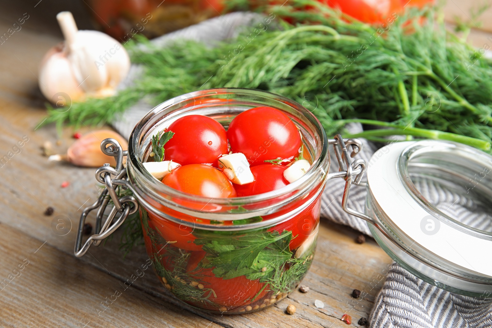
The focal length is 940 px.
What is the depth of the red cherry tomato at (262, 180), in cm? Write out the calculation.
Edge pixels: (233, 185), (283, 174)
Real size ~ 2.0 cm
Size in the image = sqrt((283 - 233)**2 + (185 - 174)**2) = 51 px
Distance from the camera = focal length * real size / size in the image = 940 * 2.0 / 51 = 36.9 cm
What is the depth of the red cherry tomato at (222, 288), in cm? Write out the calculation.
Edge pixels: (186, 268), (251, 303)
Real size ~ 3.0 cm
Size in the image = sqrt((251 - 186)**2 + (303 - 268)**2) = 74 px
Distance from the camera = focal length * real size / size in the image = 940 * 3.0 / 74 = 38.1 cm
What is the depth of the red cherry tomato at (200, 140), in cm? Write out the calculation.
Edge pixels: (163, 147), (228, 147)
Real size ~ 2.6 cm
Size in the image = 228 - 163 = 65 px
Distance from the camera = focal length * real size / size in the image = 940 * 2.6 / 65 = 37.6 cm
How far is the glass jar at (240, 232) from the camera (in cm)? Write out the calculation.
Edge pixels: (227, 88), (227, 313)
Real size ~ 9.0 cm
Size in the image = 313 - 88 = 225 px
Distance from the camera = focal length * real size / size in the image = 940 * 9.0 / 225 = 37.6 cm
